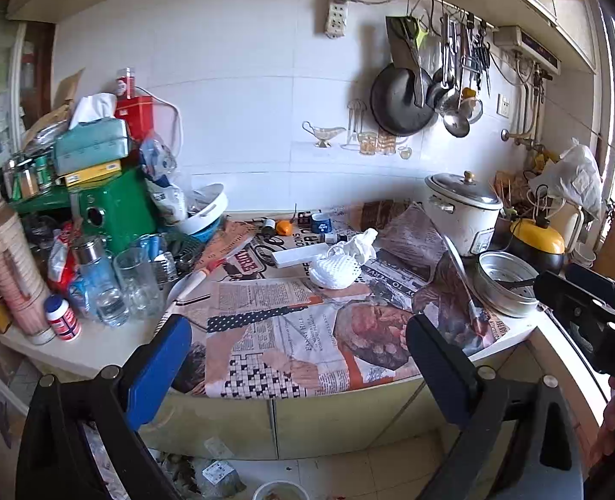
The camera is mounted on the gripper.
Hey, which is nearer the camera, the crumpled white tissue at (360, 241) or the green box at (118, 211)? the green box
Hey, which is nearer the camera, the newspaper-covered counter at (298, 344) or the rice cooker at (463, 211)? the newspaper-covered counter
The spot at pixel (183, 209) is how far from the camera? 60 centimetres
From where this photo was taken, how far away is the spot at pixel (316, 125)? 70 centimetres
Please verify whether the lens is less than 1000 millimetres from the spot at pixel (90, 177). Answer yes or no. yes
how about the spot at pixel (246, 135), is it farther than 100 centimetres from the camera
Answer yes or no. no
